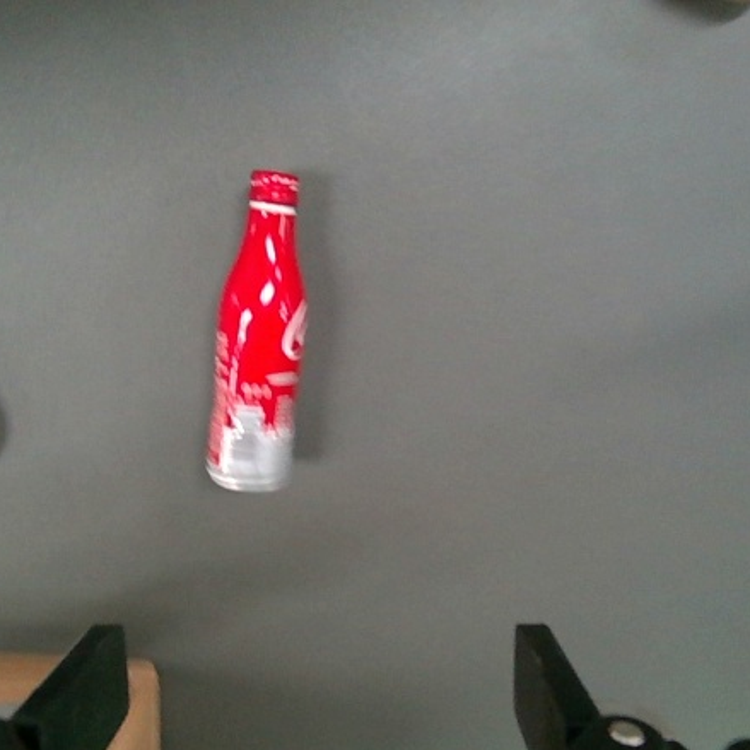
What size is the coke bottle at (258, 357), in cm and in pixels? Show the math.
True size: about 18.8 cm
Endpoints: (245, 489), (277, 171)
Apparent size = sqrt((277 - 245)^2 + (489 - 171)^2) = 320 px
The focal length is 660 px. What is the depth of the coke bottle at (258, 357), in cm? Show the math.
Distance from the camera = focal length * true size / apparent size = 660 * 18.8 / 320 = 38.8 cm
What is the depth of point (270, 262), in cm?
37.1
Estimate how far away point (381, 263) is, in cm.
40.7
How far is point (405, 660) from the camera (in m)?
0.492
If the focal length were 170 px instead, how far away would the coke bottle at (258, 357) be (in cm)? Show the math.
Distance from the camera = focal length * true size / apparent size = 170 * 18.8 / 320 = 10.0 cm
